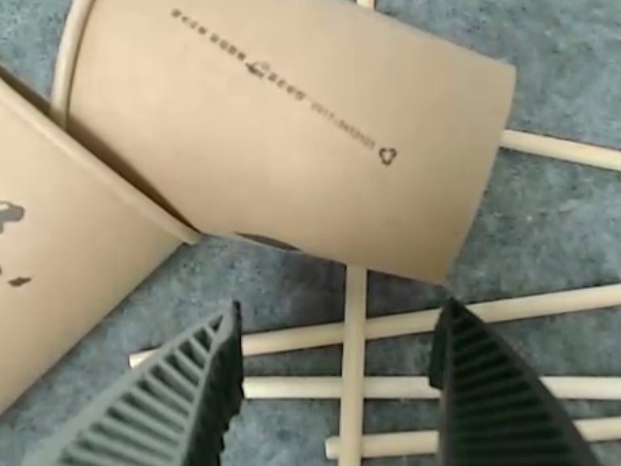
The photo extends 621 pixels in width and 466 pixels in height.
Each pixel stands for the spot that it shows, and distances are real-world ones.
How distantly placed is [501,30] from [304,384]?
12.6 cm

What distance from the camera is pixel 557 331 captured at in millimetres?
174

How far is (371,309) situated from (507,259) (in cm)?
4.2

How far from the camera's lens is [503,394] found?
0.324ft

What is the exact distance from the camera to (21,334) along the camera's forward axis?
0.433 ft

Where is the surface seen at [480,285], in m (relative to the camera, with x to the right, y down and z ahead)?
(0.049, 0.015, 0.177)

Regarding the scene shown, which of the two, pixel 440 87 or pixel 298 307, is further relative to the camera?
pixel 298 307

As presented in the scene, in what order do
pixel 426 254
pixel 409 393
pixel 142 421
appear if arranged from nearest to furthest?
pixel 142 421 → pixel 426 254 → pixel 409 393

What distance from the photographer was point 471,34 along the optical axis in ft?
0.644

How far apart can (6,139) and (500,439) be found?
0.325 feet

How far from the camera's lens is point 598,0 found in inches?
7.78

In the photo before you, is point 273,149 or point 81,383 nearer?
point 273,149

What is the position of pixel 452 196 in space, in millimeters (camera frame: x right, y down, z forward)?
(27, -7, 115)

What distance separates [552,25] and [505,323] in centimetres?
9.7

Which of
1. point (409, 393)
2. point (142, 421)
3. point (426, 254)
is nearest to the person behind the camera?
point (142, 421)

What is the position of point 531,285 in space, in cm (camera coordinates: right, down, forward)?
(6.4, 1.5, 17.7)

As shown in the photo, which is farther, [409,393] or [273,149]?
[409,393]

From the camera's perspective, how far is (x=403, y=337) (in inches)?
6.88

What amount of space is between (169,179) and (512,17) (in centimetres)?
13.3

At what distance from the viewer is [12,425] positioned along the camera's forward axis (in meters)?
0.172

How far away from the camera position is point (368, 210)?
0.385ft

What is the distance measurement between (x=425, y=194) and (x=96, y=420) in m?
0.068

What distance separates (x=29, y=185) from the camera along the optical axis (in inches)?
4.58
